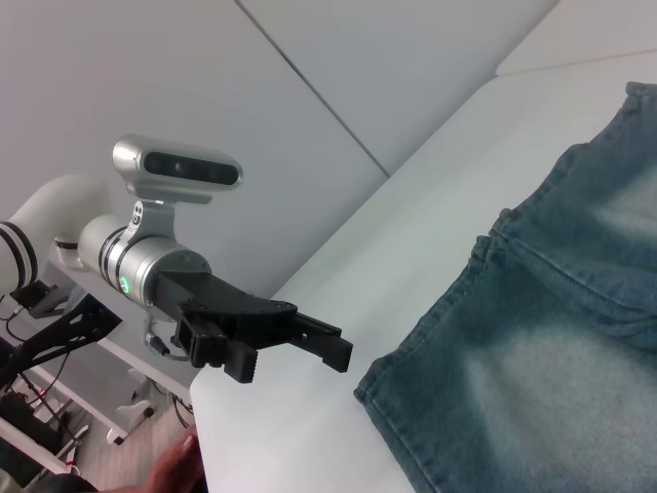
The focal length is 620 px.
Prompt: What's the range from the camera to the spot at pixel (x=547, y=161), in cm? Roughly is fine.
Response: 58

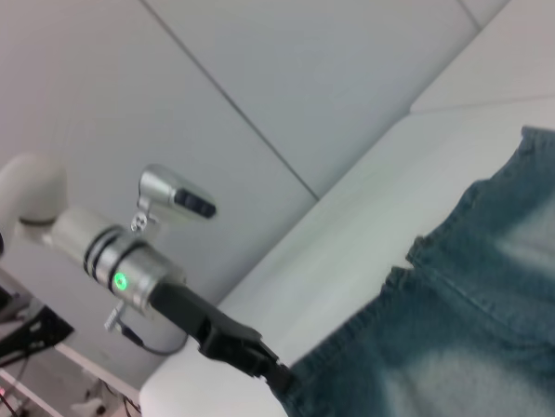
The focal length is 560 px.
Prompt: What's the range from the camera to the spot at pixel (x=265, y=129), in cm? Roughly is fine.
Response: 87

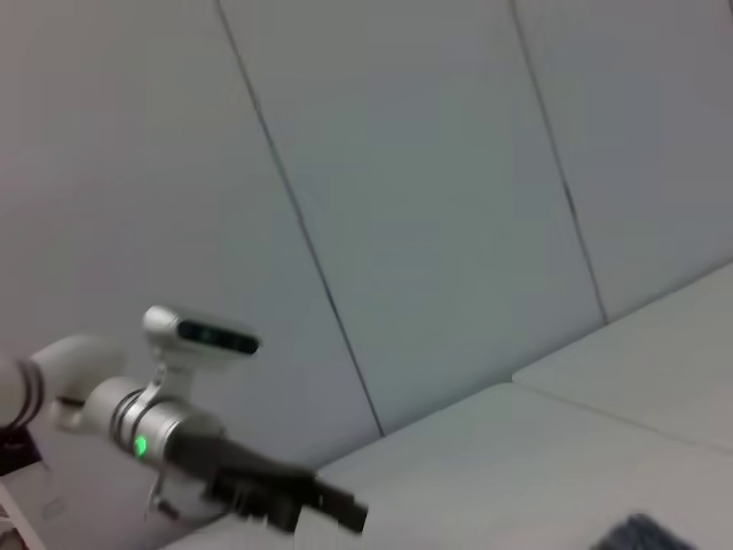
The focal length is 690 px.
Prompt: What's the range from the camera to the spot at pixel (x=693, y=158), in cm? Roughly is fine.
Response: 108

